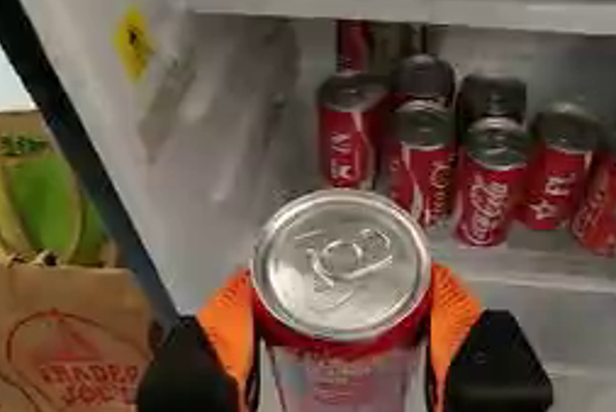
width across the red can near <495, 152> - 0.048 meters.
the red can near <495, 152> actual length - 0.104 meters.
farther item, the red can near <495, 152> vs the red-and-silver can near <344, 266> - The red can.
